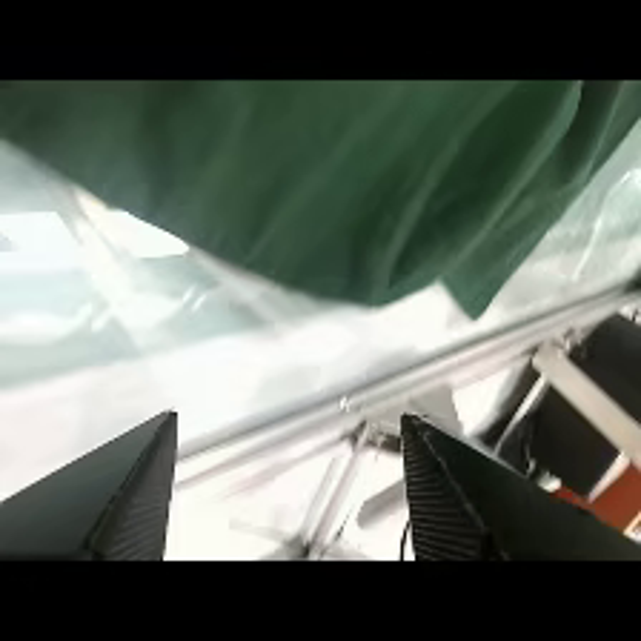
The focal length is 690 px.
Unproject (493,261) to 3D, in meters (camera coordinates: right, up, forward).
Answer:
(0.112, 0.040, 0.395)

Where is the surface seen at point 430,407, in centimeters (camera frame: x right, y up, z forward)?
(9.0, -5.2, 46.8)

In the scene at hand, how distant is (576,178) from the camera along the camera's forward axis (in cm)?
39.6

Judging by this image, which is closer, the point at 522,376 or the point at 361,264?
the point at 361,264

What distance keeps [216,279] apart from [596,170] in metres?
0.272

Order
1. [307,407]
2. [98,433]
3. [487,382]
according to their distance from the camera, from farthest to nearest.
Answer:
1. [487,382]
2. [307,407]
3. [98,433]

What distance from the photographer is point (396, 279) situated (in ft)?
1.054

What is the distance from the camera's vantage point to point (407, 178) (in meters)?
0.283

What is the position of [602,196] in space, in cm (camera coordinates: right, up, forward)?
(19.6, 8.8, 44.4)

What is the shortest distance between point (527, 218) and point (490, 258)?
34 millimetres

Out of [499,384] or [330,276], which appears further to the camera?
[499,384]

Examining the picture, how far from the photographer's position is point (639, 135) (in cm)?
42.4

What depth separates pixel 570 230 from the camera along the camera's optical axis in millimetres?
443

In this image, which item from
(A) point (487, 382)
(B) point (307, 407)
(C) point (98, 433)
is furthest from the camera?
(A) point (487, 382)

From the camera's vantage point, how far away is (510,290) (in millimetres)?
437

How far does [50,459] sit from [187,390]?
0.058m

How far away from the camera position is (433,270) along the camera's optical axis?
33.4 cm

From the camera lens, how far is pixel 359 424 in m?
0.411

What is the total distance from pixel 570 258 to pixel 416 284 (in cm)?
19.8

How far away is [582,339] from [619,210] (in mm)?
170

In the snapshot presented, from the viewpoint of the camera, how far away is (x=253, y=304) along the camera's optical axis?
270mm

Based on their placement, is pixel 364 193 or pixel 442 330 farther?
pixel 442 330

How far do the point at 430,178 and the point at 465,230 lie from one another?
2.01 inches
